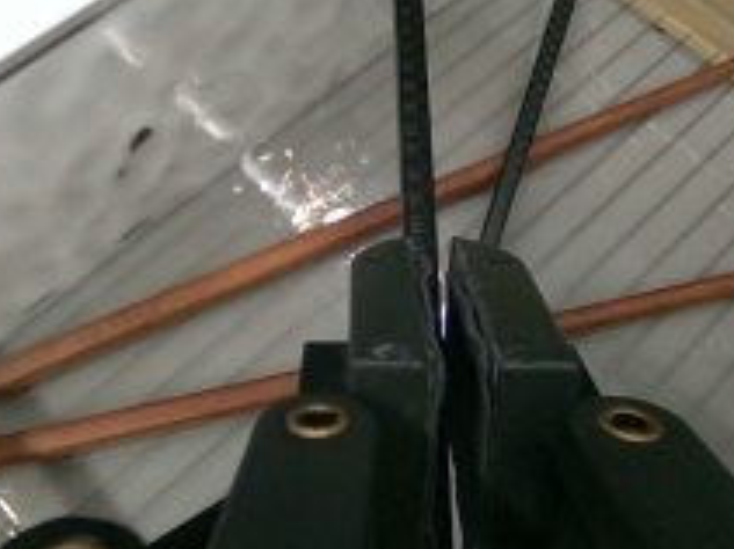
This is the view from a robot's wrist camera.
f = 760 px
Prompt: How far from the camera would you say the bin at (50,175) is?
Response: ~166 mm

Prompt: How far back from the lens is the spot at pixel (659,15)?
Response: ~231 mm

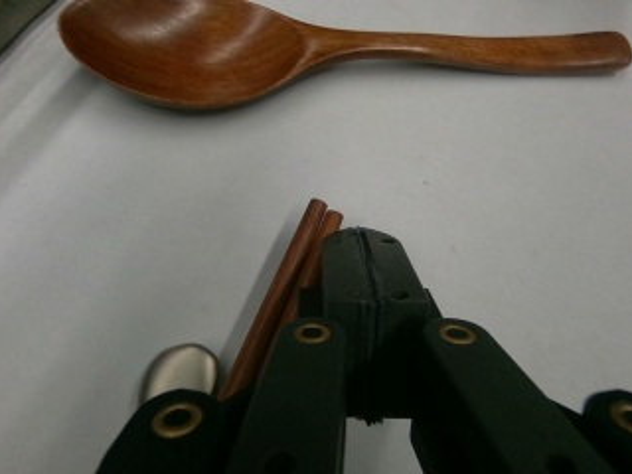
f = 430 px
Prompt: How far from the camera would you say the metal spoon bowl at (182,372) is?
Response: ~96 mm

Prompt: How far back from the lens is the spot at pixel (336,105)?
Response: ~135 mm

